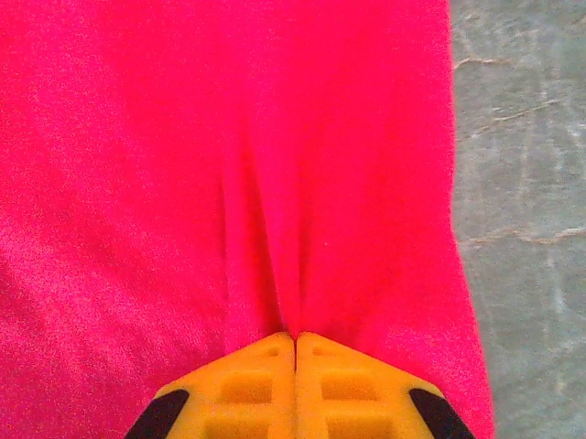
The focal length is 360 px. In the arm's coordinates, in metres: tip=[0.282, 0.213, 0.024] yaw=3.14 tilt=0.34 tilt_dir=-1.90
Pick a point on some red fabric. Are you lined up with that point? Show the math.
Red fabric: pixel (226, 171)
Where the gripper would land: (296, 343)
Offset right in the image: about -0.017 m
Offset up in the image: about 0.047 m
Image right, in the arm's axes = (cos(yaw), sin(yaw)) = (cos(3.14), sin(3.14)) = (-1.000, 0.002)
Image up, in the arm's axes = (-sin(yaw), cos(yaw)) = (-0.002, -1.000)
Move = offset right * image right + offset up * image up = -0.017 * (-1.000, 0.002) + 0.047 * (-0.002, -1.000) = (0.017, -0.047) m
Goal = tip + move = (0.282, 0.213) + (0.017, -0.047) = (0.299, 0.166) m
Length of the move = sqrt(0.017^2 + (-0.047)^2) = 0.050 m
Lined up (within 0.02 m)? 0.050 >= 0.02, so no
